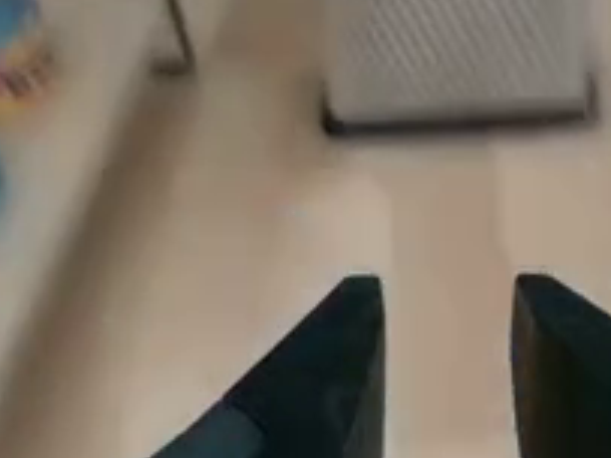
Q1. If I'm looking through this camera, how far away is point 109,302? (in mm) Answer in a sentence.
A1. From the lens, point 109,302 is about 401 mm away.

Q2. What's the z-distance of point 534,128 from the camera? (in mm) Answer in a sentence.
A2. The z-distance from the camera to point 534,128 is 436 mm.

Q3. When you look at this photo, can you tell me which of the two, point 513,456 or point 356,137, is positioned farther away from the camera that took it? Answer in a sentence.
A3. From the camera's viewpoint, the farther of point 513,456 and point 356,137 is point 356,137.

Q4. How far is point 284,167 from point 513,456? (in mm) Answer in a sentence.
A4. The estimated distance from point 513,456 to point 284,167 is 175 mm.

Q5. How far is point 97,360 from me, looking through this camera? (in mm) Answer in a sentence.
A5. Seen from the camera, point 97,360 lies at a depth of 381 mm.

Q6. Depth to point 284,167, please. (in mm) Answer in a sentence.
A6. The scene depth at point 284,167 is 443 mm.

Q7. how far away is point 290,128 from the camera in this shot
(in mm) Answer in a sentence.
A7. Point 290,128 has a depth from the camera of 462 mm.

